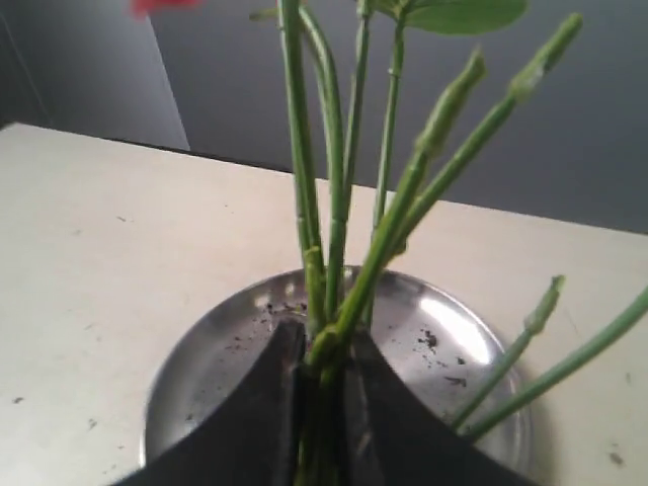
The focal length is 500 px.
<question>I'd like the distance from the camera to the round steel plate at [201, 374].
a. 57.8cm b. 39.1cm c. 26.5cm d. 85.5cm</question>
<answer>b</answer>
<question>I'd like the distance from the camera to the surface at [644, 159].
a. 65.9cm b. 131.8cm</question>
<answer>a</answer>
<question>I'd like the distance from the camera to the surface at [149, 435].
a. 66.9cm b. 17.2cm c. 33.9cm</question>
<answer>c</answer>
<question>I'd like the distance from the camera to the surface at [28, 37].
a. 453.3cm b. 250.8cm c. 138.8cm d. 76.8cm</question>
<answer>c</answer>
<question>I'd like the distance from the camera to the surface at [188, 331].
a. 40.6cm b. 20.5cm</question>
<answer>a</answer>
<question>I'd like the distance from the camera to the surface at [150, 444].
a. 15.6cm b. 7.3cm c. 33.5cm</question>
<answer>c</answer>
